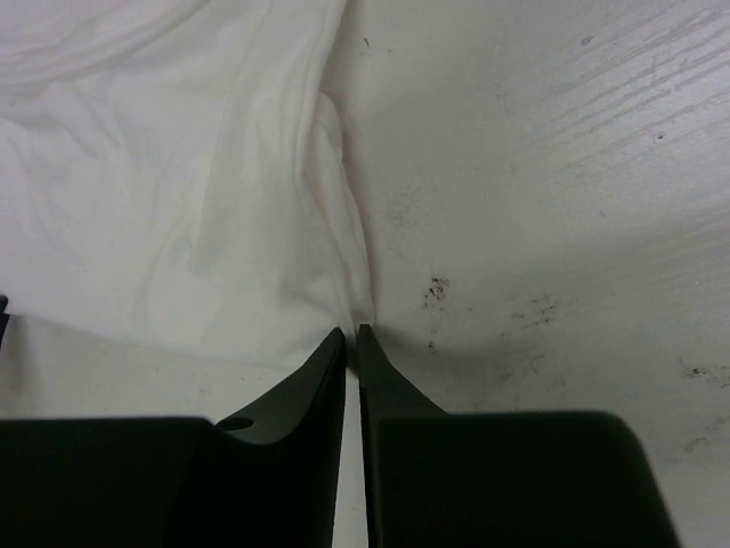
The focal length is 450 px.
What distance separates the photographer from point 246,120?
0.548ft

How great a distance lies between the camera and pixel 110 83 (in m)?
0.213

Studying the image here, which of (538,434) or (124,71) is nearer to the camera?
(538,434)

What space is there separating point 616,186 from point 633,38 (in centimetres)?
3.3

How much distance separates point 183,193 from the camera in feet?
0.655

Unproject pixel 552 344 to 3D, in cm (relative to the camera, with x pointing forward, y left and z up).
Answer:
(12.2, -5.1, -1.8)

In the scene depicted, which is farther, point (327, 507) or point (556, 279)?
point (556, 279)

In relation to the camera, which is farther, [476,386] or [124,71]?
[124,71]

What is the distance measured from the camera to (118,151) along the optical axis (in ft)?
0.724

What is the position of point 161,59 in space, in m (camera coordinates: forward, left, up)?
(0.191, 0.088, 0.094)

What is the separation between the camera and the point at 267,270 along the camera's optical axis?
0.176 meters

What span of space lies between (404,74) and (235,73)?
7.3 centimetres

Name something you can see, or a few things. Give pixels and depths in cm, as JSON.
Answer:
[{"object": "garment", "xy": [172, 206], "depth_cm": 20.6}]

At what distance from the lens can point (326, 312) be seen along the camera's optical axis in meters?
0.162

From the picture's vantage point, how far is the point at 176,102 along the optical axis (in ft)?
0.631

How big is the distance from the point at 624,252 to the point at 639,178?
0.018 meters

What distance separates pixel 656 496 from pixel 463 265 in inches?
4.10

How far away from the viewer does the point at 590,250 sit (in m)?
0.113
